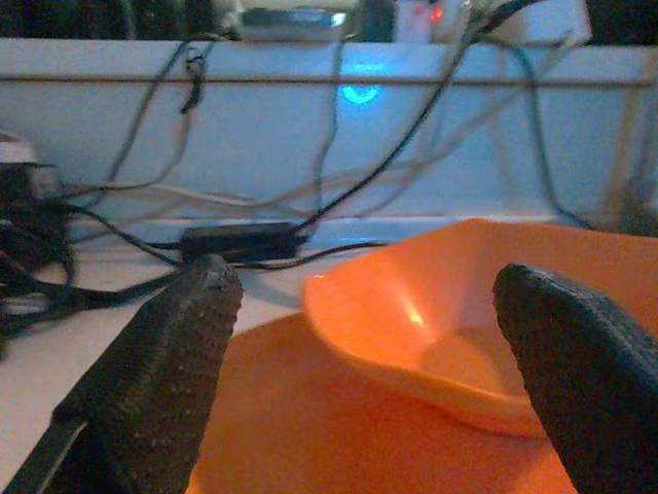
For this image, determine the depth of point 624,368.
6.1 centimetres

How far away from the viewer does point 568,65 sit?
47.4 centimetres

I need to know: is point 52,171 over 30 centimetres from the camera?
yes

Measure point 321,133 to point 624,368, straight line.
47.0 centimetres

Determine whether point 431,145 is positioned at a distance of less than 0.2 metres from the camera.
no

